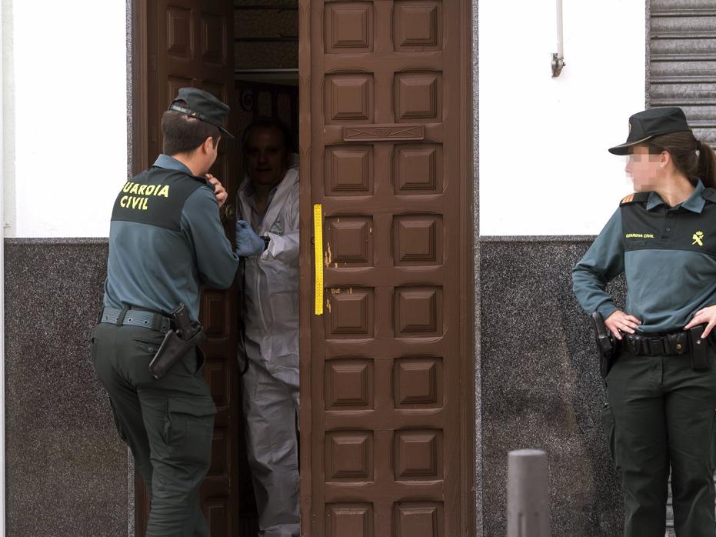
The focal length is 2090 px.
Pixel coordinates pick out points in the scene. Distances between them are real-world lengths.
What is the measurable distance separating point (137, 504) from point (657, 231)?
323cm

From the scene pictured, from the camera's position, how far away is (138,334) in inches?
330

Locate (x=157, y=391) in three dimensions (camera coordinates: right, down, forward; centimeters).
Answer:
(-81, 50, 846)

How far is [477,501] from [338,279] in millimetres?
1305

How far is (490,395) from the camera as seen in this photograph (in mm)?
10104

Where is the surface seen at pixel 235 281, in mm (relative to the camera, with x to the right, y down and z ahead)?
(-680, 71, 11646)

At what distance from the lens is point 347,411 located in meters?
10.5

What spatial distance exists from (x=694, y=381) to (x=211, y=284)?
6.88ft

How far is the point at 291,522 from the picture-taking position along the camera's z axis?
1166 centimetres

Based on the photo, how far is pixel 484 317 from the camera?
10.1 meters

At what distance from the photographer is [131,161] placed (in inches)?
402

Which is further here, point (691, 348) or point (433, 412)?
point (433, 412)

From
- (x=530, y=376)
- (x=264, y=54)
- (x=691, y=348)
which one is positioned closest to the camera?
(x=691, y=348)

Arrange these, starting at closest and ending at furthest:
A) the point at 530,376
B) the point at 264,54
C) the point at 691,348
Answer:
the point at 691,348
the point at 530,376
the point at 264,54

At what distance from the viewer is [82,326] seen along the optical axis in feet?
33.7

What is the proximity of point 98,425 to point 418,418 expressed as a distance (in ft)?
5.21

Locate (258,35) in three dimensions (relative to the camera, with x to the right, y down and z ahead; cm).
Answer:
(-69, -163, 1460)

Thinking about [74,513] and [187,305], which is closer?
[187,305]

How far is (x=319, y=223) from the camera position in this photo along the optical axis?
1048cm

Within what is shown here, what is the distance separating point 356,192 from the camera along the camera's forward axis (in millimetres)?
10453

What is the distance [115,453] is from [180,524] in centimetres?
179

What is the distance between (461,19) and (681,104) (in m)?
1.15

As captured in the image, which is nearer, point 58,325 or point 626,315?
point 626,315
